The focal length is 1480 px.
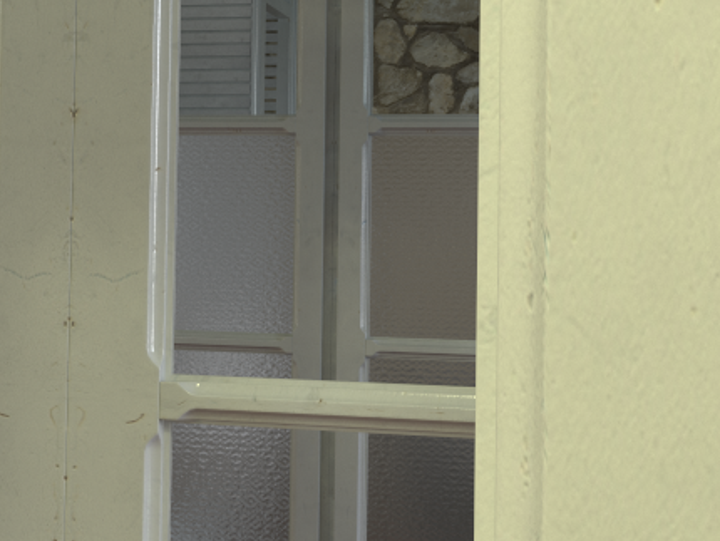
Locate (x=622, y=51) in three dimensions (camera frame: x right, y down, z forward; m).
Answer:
(0.06, -0.05, 0.34)

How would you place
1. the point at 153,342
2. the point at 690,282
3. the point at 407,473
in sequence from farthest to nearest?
the point at 407,473 → the point at 153,342 → the point at 690,282

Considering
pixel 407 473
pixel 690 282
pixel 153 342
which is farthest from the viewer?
pixel 407 473

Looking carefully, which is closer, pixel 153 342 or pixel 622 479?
pixel 622 479

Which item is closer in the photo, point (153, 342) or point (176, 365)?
point (153, 342)

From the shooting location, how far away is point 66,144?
4.16ft

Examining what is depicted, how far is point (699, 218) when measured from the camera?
13.4 inches

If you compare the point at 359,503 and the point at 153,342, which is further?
the point at 359,503

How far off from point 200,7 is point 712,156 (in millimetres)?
2550

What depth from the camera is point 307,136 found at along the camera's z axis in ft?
9.09

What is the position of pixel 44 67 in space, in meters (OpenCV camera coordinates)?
(-0.28, -0.18, 1.27)

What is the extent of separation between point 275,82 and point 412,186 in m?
0.33

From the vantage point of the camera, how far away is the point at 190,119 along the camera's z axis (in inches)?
111

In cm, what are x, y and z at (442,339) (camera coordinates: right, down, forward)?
(15, 12, 275)

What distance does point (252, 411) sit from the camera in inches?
48.9

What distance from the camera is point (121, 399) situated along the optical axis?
1.26m

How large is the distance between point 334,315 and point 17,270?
154cm

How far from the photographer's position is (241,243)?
2.81 meters

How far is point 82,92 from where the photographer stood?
1263 millimetres

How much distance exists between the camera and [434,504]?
2.76 metres

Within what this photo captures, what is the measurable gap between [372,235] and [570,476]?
7.95ft

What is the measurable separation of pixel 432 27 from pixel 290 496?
3.00 feet

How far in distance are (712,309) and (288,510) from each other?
251 cm
